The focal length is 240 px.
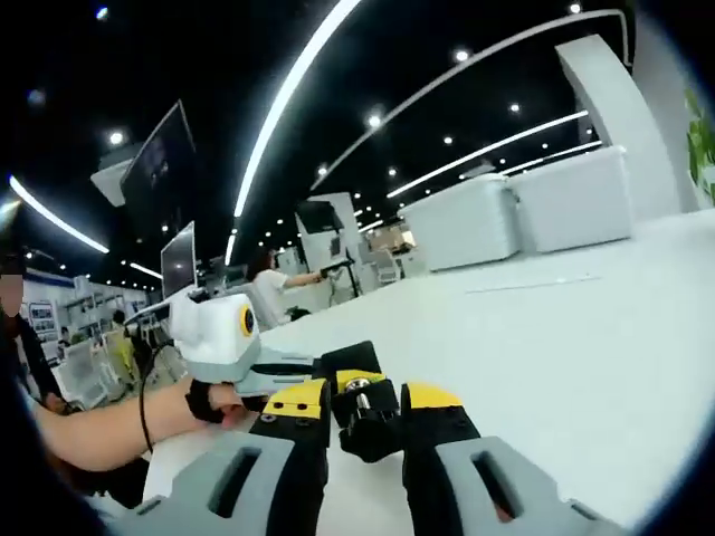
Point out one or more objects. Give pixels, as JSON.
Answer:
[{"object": "knob", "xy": [366, 415]}]

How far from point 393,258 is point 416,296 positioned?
2712mm

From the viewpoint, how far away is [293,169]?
11.946 ft

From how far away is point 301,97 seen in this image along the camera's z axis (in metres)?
2.170

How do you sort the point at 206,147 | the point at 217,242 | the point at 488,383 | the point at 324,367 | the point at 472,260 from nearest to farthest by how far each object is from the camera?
the point at 488,383 < the point at 324,367 < the point at 472,260 < the point at 206,147 < the point at 217,242

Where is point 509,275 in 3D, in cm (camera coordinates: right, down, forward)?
(33.9, 1.6, 48.9)

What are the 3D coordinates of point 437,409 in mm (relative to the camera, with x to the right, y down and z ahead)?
(26, 52, 74)

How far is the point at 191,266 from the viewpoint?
0.612 metres

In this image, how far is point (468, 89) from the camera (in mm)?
2532

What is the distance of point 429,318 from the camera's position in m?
0.387

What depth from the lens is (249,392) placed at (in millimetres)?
149

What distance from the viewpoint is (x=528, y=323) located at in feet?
0.772

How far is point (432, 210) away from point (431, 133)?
374.3 cm

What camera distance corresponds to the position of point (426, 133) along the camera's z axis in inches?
143.92

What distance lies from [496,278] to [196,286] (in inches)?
33.65

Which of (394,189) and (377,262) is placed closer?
(377,262)

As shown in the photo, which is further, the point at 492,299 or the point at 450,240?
the point at 450,240

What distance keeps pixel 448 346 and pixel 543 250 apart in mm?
547
